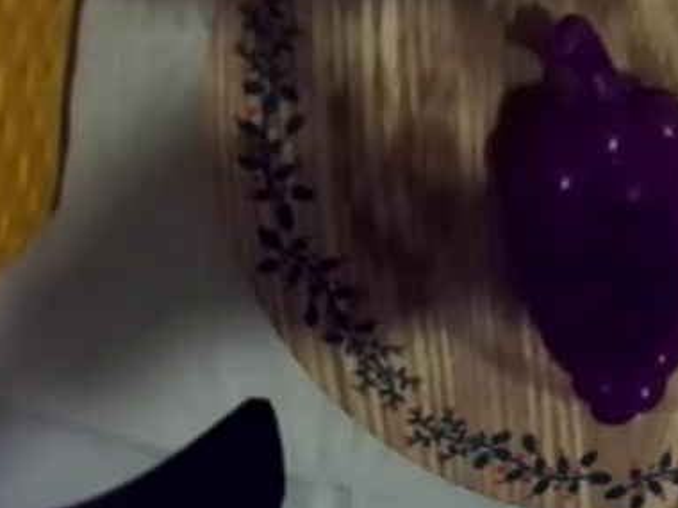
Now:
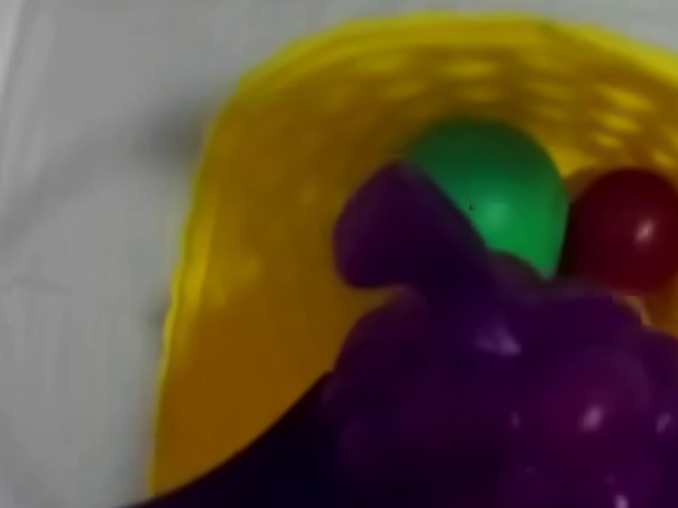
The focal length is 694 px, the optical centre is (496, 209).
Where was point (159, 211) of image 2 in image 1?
out of view
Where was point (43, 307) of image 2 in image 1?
out of view
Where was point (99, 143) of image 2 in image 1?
out of view
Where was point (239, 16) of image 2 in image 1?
out of view
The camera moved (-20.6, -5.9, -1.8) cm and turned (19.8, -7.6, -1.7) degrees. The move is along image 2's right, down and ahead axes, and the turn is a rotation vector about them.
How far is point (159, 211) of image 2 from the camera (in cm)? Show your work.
Same point in image 1: out of view, so can't triangulate
Depth ≈ 32.5 cm
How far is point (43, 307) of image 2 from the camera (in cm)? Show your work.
Same point in image 1: out of view, so can't triangulate
Depth ≈ 32.8 cm
